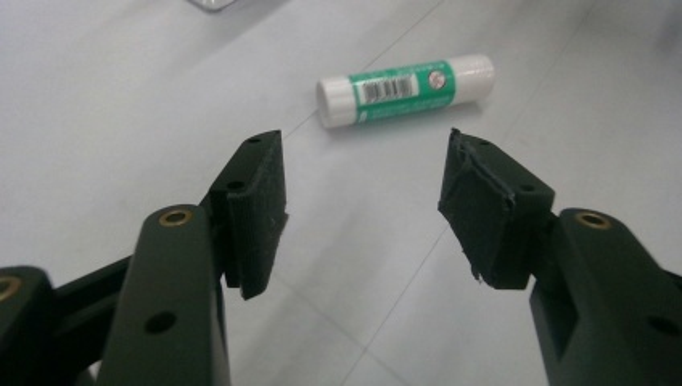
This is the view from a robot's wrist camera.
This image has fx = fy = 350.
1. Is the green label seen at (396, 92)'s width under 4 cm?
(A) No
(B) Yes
(B) Yes
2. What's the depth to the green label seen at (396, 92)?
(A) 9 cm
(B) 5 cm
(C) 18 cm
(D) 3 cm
(C) 18 cm
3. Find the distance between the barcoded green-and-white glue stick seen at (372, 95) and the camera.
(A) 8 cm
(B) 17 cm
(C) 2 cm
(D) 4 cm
(B) 17 cm
